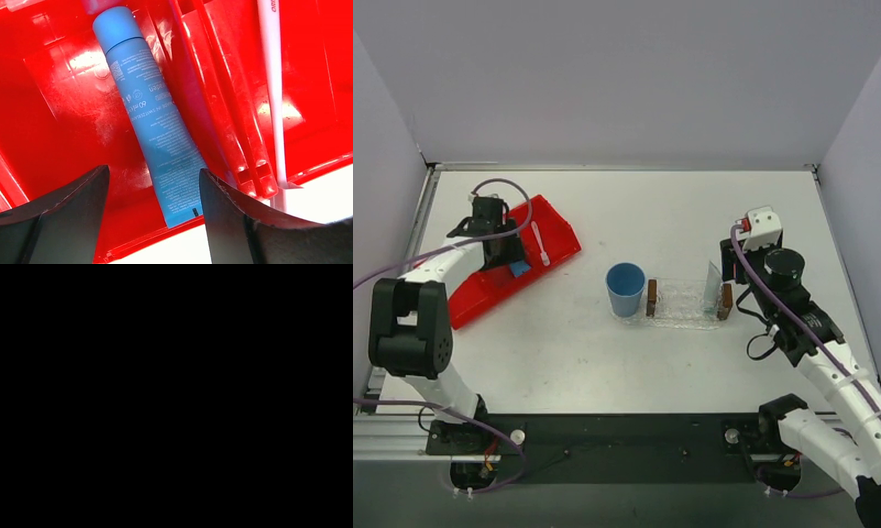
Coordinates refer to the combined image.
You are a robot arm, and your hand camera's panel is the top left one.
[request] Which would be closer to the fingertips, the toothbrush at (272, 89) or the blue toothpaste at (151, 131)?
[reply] the blue toothpaste
